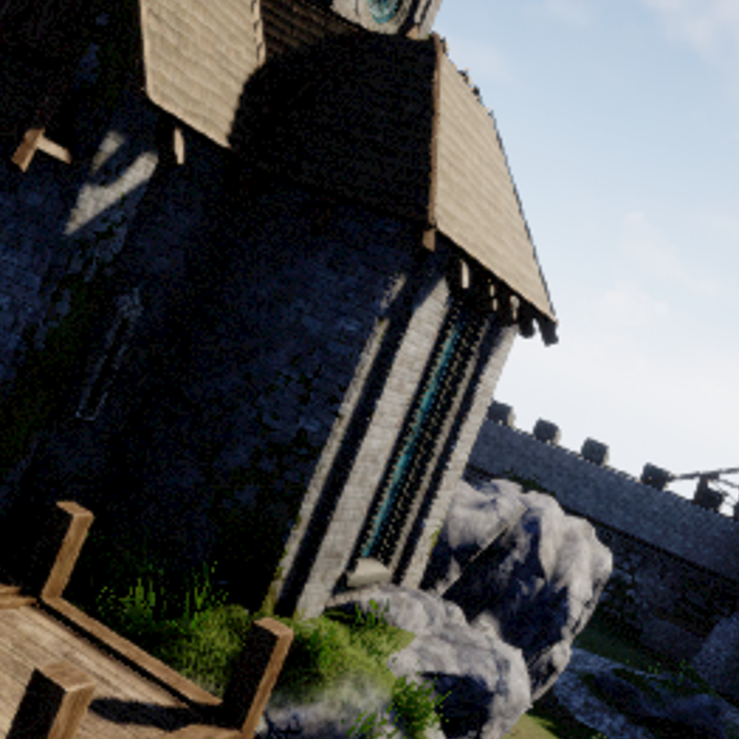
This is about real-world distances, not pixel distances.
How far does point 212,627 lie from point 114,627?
1172 mm

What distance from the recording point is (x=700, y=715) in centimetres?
2942

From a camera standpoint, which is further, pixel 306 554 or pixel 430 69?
pixel 430 69

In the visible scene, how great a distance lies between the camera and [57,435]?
12.6 meters

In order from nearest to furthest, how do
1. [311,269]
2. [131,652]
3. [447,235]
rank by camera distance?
[131,652]
[447,235]
[311,269]

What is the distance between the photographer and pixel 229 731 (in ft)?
31.2

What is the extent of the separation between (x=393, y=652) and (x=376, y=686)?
261cm

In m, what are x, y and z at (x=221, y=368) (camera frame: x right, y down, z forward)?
(-2.13, -0.07, 13.53)

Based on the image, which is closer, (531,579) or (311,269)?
(311,269)

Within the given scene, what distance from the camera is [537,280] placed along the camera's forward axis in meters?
17.4

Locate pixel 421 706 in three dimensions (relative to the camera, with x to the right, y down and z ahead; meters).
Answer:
(0.73, 4.35, 12.10)

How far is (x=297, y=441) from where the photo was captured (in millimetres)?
12827

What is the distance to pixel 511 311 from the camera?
609 inches

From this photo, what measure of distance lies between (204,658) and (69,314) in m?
4.53

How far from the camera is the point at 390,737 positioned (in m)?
11.5

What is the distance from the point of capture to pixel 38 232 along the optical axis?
1126 centimetres

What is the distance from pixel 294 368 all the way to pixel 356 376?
3.13 feet

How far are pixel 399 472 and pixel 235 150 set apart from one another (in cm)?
623

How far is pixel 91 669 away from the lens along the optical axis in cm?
989

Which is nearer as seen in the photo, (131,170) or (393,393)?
(131,170)

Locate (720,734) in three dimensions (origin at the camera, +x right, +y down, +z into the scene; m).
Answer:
(11.46, 11.72, 29.32)

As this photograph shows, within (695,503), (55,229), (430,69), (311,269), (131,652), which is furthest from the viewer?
(695,503)

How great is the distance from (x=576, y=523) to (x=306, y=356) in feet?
33.5
